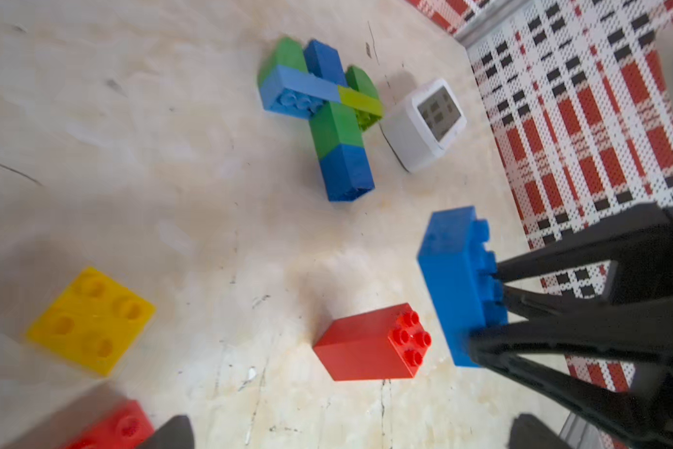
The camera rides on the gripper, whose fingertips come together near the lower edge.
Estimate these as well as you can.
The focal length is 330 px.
[request] What is the forward (approach-axis) distance from the jaw tips to the yellow square brick at pixel [88, 327]?
[A] 0.088 m
[B] 0.041 m
[reply] [B] 0.041 m
[request] Does the yellow square brick at pixel [88, 327] sit on the left-hand side of the gripper in this picture?
[A] No
[B] Yes
[reply] [B] Yes
[request] To aim straight at the yellow square brick at pixel [88, 327], how far up or down in the tool frame should the gripper travel?
[reply] up 0.002 m
